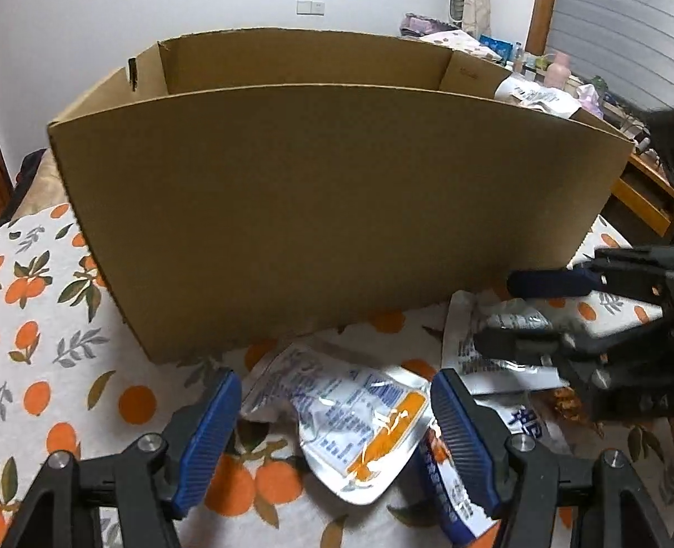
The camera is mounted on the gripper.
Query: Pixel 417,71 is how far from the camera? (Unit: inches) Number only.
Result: 12.0
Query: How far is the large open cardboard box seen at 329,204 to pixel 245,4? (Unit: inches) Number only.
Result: 76.3
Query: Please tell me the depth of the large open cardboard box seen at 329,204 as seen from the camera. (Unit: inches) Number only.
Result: 4.5
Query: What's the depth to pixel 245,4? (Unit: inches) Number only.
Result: 53.1
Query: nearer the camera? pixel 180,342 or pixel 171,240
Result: pixel 171,240
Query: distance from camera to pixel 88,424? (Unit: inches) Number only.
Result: 4.6
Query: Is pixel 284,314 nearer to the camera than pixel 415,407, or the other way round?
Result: pixel 415,407
